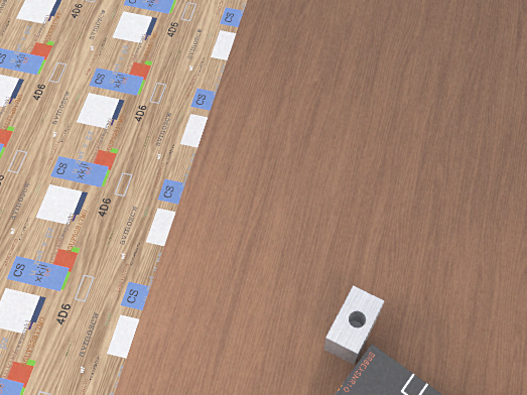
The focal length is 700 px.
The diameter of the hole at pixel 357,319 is 0.019 m.
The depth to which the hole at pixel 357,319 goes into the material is 0.036 m.
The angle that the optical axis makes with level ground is 63 deg.
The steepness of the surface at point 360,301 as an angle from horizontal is 0 deg.
